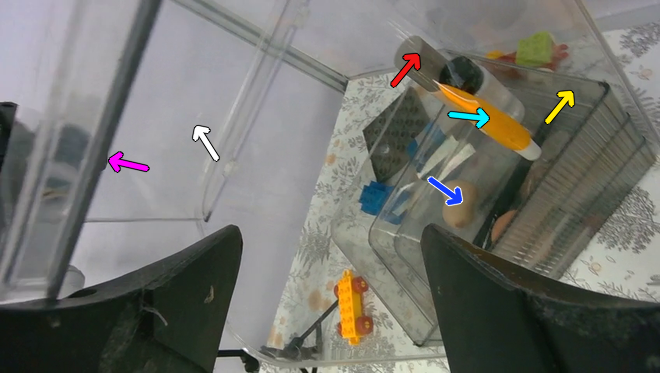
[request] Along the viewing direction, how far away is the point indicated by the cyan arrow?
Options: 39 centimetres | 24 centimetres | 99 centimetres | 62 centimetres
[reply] 24 centimetres
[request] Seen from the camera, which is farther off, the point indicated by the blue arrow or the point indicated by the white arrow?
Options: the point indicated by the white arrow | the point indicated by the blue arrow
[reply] the point indicated by the white arrow
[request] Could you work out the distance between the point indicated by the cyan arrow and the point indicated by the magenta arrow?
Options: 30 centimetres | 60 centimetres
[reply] 60 centimetres
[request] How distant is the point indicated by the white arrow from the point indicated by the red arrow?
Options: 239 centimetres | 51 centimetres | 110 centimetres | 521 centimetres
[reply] 51 centimetres
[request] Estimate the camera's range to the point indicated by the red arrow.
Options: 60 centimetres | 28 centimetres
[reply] 28 centimetres
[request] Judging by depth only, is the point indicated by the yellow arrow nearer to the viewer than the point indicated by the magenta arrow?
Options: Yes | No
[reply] Yes
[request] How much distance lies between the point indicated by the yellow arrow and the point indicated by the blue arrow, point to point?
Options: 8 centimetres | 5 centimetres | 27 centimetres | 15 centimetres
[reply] 15 centimetres
